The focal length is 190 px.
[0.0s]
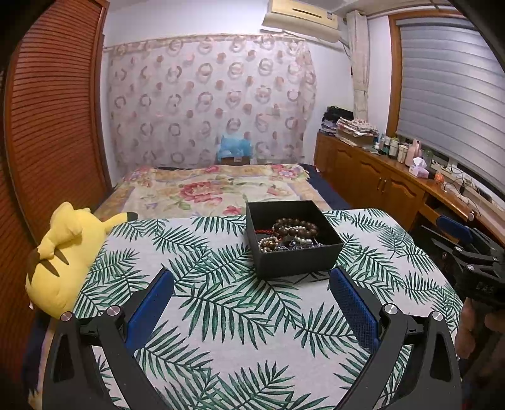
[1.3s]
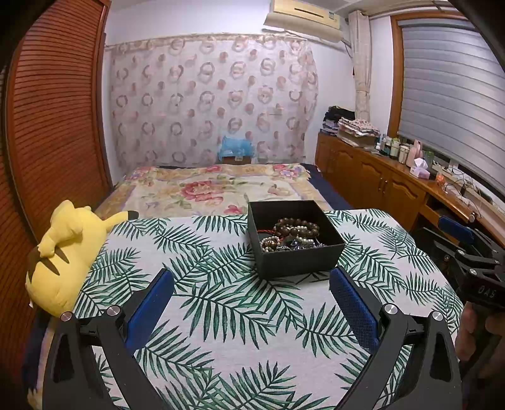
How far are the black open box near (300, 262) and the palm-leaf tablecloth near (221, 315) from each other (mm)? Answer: It's about 131 mm.
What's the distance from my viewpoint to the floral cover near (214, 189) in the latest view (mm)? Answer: 1157 mm, roughly.
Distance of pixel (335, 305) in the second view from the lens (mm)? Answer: Close to 234 mm.
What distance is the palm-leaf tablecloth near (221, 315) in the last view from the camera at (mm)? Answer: The palm-leaf tablecloth near (221, 315) in the last view sits about 220 mm away.
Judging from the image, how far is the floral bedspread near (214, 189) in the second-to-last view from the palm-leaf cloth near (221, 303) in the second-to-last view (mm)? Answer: approx 975 mm
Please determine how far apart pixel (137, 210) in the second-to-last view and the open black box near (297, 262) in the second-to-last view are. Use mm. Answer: Approximately 895 mm.
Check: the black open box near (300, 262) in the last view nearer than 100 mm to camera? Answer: No
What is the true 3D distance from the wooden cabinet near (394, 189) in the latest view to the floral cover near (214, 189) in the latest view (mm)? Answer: Approximately 1278 mm.
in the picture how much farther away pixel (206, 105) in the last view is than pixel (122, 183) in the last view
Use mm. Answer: I'd say 635 mm.
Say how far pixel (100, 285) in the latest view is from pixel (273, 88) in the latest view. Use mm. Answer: Around 2172 mm, point to point.
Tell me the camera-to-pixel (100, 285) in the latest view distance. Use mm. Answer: Looks like 224 mm.
